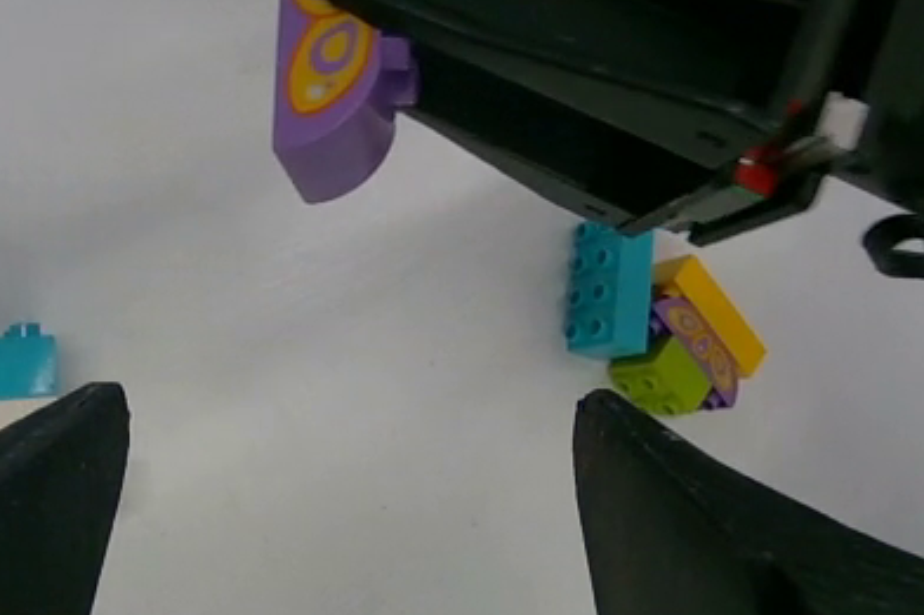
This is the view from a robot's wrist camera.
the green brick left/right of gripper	Right.
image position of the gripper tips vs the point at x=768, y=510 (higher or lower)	Higher.
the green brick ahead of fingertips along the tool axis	15.1 centimetres.
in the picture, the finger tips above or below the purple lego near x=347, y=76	Below.
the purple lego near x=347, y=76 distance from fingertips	5.8 centimetres.
